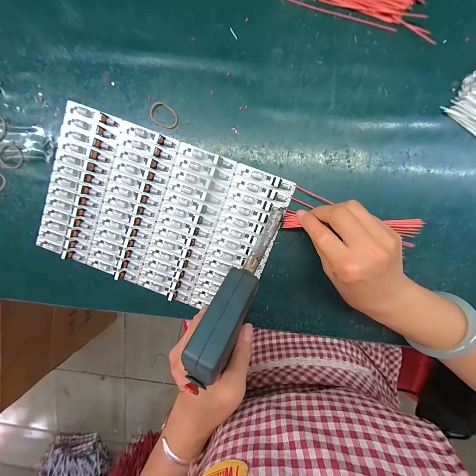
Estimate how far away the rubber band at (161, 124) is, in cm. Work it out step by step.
Edges: (150, 107), (178, 125)
Real size ~ 3.9 cm
Size in pixels = sqrt((178 - 150)**2 + (125 - 107)**2) = 33 px
Focal length ~ 220 px
Distance from the camera = focal length * real size / size in pixels = 220 * 3.9 / 33 = 26.0 cm
